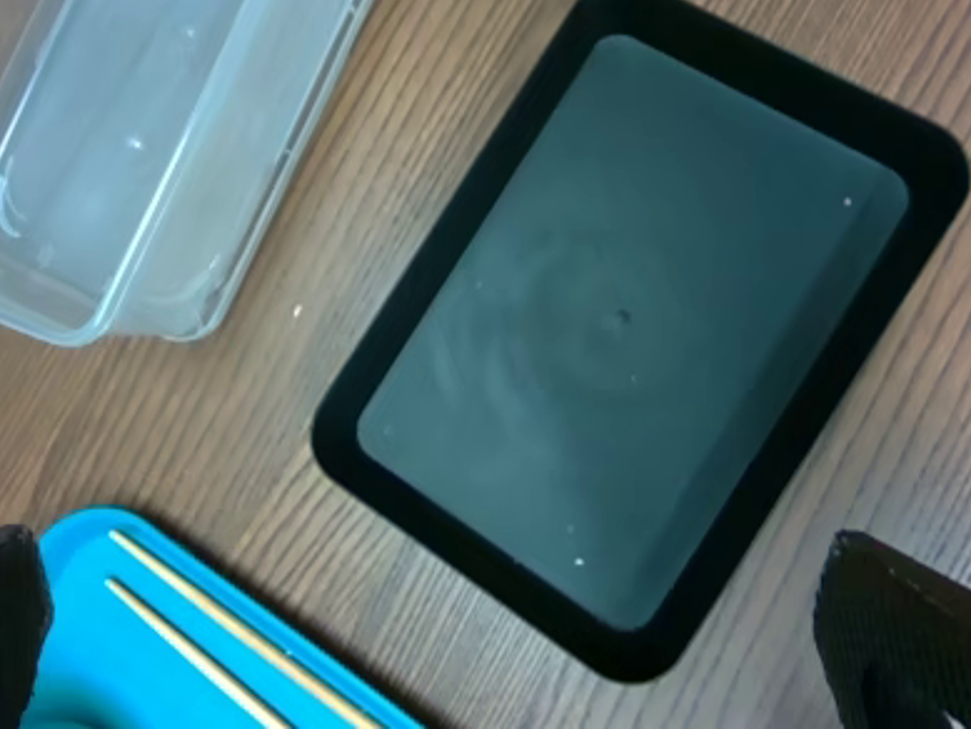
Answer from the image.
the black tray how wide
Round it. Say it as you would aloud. Twenty centimetres.
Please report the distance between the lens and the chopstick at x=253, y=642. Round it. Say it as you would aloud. Forty centimetres.
